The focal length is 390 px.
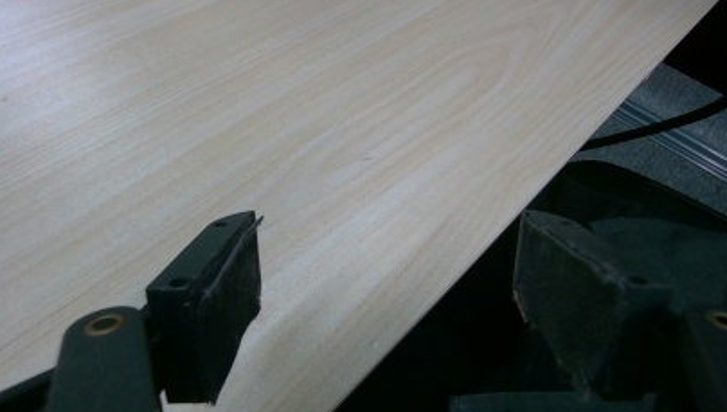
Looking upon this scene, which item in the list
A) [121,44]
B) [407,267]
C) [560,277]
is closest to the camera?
[560,277]

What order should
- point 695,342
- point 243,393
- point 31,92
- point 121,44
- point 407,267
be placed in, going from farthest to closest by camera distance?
point 121,44 → point 31,92 → point 407,267 → point 243,393 → point 695,342

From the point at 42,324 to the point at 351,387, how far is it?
0.098m

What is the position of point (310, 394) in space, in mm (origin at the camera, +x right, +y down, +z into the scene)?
(-16, 57, 116)

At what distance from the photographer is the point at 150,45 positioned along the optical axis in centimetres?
18.9

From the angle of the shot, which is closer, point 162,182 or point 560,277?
point 560,277

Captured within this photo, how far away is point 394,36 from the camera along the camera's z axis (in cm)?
20.8

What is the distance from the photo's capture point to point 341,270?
0.137 meters

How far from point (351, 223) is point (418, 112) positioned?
0.067 meters

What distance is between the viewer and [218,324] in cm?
7.2

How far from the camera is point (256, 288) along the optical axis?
0.312ft

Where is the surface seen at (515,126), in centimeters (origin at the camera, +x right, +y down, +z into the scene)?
(7.0, -3.6, 18.1)

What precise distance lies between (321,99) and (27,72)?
133 mm

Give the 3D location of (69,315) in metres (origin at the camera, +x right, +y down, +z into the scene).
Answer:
(-0.093, 0.035, 0.121)

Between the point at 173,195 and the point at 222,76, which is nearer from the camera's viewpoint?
the point at 173,195

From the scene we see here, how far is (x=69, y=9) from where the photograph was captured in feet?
0.648

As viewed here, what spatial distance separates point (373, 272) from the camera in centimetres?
13.8

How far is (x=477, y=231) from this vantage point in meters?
0.150

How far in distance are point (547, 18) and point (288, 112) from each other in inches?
6.53

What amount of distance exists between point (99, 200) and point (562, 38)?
24.2cm

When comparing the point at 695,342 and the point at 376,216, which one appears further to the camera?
the point at 376,216

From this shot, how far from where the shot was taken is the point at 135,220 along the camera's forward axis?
0.140 meters

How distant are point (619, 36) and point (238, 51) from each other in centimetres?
21.3
